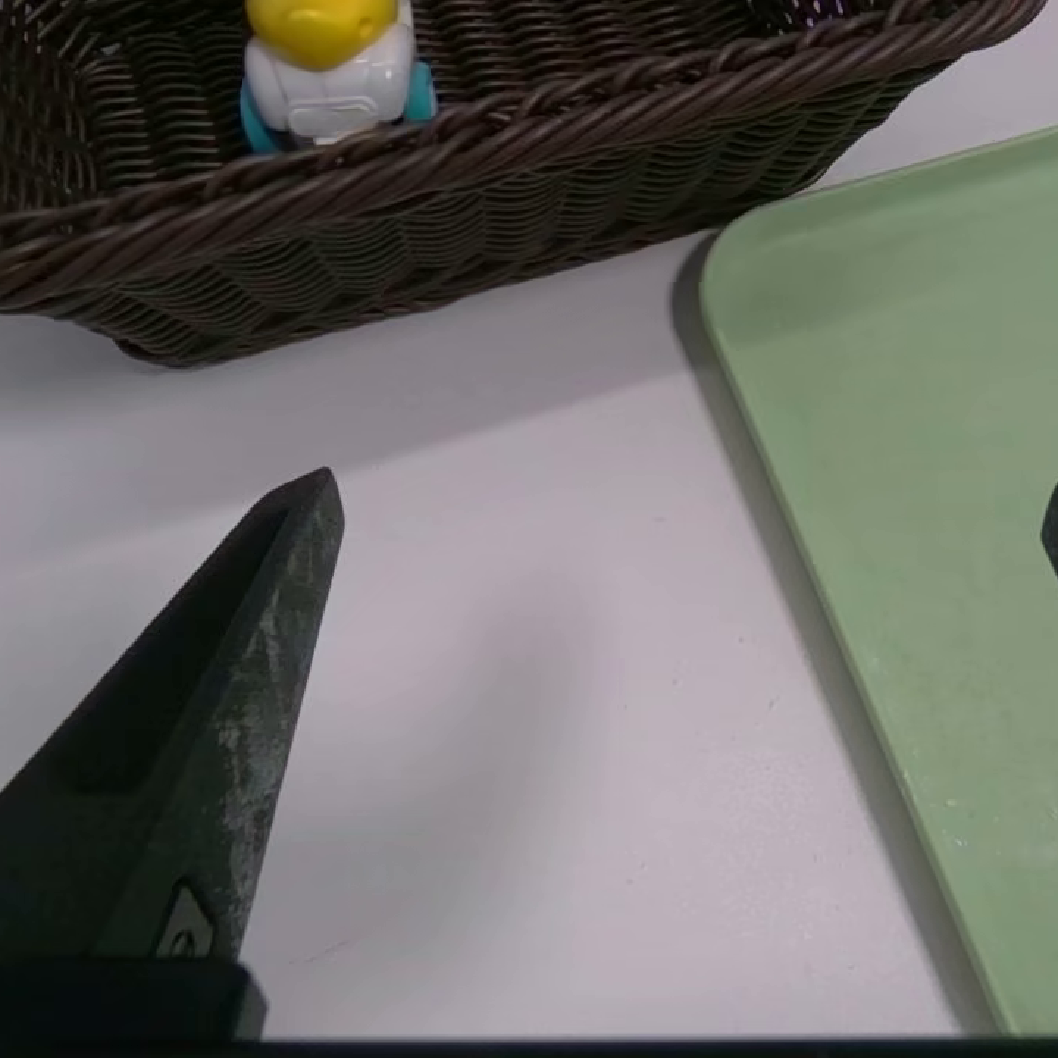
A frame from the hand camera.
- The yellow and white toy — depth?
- 269 millimeters
